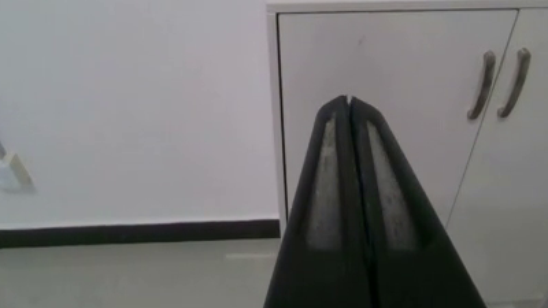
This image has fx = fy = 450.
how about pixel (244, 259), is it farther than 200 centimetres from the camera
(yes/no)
No
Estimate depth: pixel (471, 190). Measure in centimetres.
67.8
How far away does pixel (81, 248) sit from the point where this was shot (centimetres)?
126.4
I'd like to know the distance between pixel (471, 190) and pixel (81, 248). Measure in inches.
40.5
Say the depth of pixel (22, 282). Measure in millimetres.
1213
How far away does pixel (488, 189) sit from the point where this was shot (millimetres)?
679
